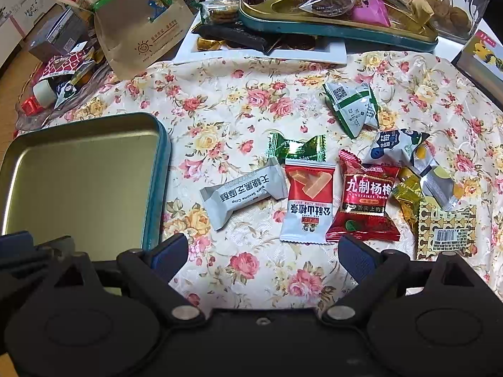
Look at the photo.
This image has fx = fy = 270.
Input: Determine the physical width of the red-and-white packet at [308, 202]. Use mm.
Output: 40
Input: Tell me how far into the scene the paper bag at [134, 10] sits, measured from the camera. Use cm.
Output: 28.2
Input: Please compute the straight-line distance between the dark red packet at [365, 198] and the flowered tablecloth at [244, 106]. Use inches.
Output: 6.6
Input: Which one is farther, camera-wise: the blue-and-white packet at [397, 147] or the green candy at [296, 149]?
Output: green candy
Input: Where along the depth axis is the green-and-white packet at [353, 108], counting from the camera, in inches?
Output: 10.1
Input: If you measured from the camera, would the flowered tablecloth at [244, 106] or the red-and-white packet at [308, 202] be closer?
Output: red-and-white packet
